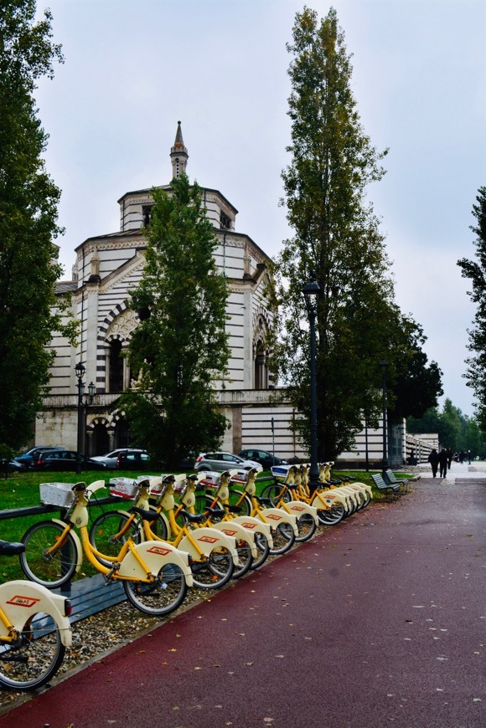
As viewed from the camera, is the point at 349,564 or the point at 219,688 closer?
the point at 219,688

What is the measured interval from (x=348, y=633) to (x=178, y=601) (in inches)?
68.7

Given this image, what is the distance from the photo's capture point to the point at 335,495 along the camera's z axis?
15.8 metres

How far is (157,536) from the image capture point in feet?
28.5

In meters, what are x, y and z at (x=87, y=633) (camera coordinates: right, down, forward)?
(-1.44, 2.50, 6.82)

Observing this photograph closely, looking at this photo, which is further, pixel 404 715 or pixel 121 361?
pixel 121 361

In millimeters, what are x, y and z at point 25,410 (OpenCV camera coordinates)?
(-7984, 1708, 26953)

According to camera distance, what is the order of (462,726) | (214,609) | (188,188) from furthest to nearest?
(188,188) → (214,609) → (462,726)

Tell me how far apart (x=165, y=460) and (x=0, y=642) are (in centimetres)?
2750

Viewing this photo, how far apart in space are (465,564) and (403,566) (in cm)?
92

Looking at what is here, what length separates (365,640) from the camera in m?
6.63

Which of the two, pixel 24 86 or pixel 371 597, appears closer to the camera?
pixel 371 597

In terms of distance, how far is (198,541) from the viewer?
878 cm

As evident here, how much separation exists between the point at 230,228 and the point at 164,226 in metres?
23.1

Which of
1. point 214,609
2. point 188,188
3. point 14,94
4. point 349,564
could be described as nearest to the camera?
point 214,609

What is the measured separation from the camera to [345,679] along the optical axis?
5.54 m

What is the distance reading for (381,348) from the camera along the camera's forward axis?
27.5 meters

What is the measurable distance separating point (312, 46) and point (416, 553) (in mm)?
22567

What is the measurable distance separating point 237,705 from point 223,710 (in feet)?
0.40

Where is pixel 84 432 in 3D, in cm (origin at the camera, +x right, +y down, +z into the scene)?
(-997, 429, 4609)

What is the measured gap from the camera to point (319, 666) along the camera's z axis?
5.86 metres

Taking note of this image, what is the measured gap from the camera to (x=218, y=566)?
892 centimetres

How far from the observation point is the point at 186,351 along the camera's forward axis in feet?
107
